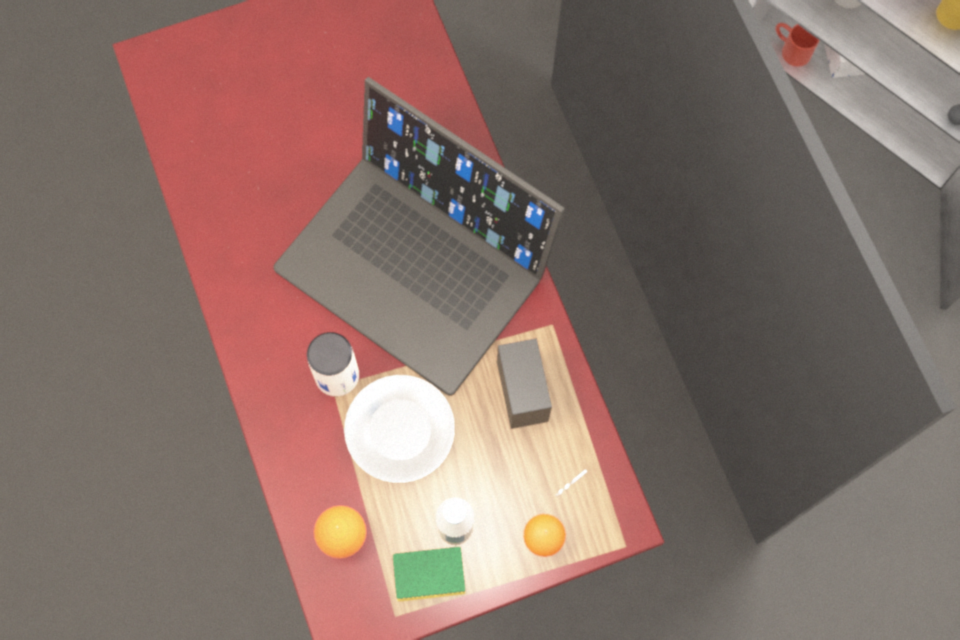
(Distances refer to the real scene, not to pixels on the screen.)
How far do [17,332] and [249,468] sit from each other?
0.58 m

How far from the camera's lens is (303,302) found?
2.03m

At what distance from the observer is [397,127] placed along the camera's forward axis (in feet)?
6.38

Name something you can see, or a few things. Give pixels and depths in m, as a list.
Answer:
- block [523,383]: 1.896 m
- plate [399,428]: 1.963 m

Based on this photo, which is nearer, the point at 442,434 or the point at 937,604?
the point at 442,434

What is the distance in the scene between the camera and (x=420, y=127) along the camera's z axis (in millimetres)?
1904

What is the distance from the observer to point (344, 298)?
6.620 ft

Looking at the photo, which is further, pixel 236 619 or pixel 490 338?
pixel 236 619

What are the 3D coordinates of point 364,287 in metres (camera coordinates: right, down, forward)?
(-0.179, -0.050, 2.024)

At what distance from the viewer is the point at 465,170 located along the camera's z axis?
1.92 metres

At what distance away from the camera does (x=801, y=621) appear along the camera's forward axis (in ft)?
8.46

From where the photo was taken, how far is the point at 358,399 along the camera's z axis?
196.6cm

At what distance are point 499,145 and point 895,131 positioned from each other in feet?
2.89

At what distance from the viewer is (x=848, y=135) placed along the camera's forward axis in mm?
2911

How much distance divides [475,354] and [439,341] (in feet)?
0.19

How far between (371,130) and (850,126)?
135.8 centimetres

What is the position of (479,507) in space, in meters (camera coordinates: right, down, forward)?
(-0.001, 0.277, 1.931)

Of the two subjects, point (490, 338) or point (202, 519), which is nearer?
point (490, 338)
